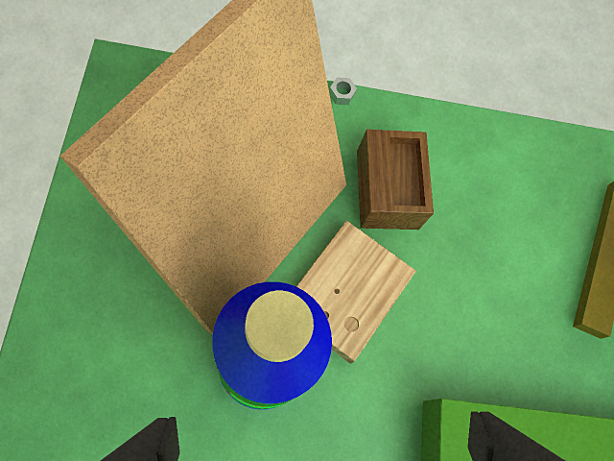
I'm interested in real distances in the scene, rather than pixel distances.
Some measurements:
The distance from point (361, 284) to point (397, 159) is 100 millimeters.
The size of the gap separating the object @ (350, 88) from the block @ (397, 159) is 42 millimeters.
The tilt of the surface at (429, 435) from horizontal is 90 degrees.
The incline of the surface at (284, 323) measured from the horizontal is 0 degrees.
